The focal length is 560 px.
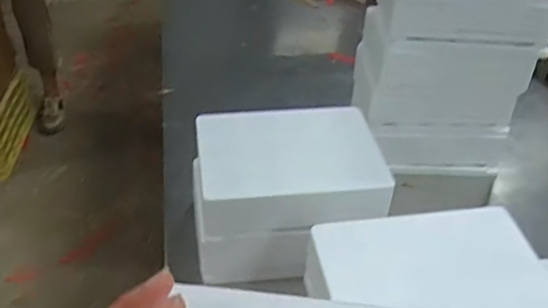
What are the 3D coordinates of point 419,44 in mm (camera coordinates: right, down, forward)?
(249, -188, 957)

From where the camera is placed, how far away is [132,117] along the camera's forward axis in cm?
244.5

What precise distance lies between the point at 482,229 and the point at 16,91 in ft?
7.279

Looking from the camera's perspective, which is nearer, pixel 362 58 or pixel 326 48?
pixel 362 58

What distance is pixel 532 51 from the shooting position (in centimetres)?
95.5

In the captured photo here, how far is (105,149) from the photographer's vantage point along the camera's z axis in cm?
236.9

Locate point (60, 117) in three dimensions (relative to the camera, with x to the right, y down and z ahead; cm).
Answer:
(-102.0, -17.3, 266.4)

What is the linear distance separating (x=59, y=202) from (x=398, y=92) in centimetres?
163.7

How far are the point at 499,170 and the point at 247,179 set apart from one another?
1.948 ft

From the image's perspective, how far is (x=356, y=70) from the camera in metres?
1.200

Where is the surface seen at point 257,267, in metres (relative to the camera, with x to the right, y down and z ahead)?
(-0.024, 0.167, 0.822)

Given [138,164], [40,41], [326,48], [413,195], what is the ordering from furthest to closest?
1. [40,41]
2. [138,164]
3. [326,48]
4. [413,195]

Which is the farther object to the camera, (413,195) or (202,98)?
(202,98)

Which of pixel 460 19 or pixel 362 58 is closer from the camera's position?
pixel 460 19

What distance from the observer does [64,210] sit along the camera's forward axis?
2.184 metres

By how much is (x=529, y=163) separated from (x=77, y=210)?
5.519 ft

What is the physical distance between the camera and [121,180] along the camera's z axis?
2274mm

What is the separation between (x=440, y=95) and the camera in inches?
39.63

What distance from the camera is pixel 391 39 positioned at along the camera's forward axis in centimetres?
96.0

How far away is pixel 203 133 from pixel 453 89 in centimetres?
45.9

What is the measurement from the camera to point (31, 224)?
213.3cm

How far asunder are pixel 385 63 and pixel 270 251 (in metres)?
0.403

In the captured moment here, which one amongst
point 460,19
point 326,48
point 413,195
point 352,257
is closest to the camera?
point 352,257
